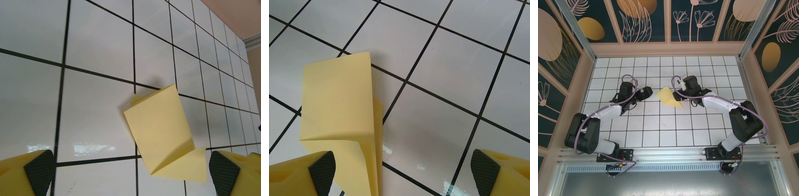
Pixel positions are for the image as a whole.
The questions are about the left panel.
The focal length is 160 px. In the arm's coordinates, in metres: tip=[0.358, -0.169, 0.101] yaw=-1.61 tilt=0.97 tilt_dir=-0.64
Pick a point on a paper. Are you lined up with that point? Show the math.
Paper: pixel (161, 126)
Going straight down, the gripper lands at: (73, 153)
Offset right in the image ≈ 0.117 m
Offset up in the image ≈ 0.034 m
Image right, in the arm's axes = (cos(yaw), sin(yaw)) = (cos(-1.61), sin(-1.61)) = (-0.039, -0.999)
Image up, in the arm's axes = (-sin(yaw), cos(yaw)) = (0.999, -0.039)
Move = offset right × image right + offset up × image up = 0.117 × (-0.039, -0.999) + 0.034 × (0.999, -0.039) = (0.029, -0.118) m
Target = tip + move = (0.358, -0.169) + (0.029, -0.118) = (0.387, -0.287) m
Distance to move = √(0.029² + (-0.118)²) = 0.122 m
Lined up (within 0.02 m)? 0.122 ≥ 0.02, so no
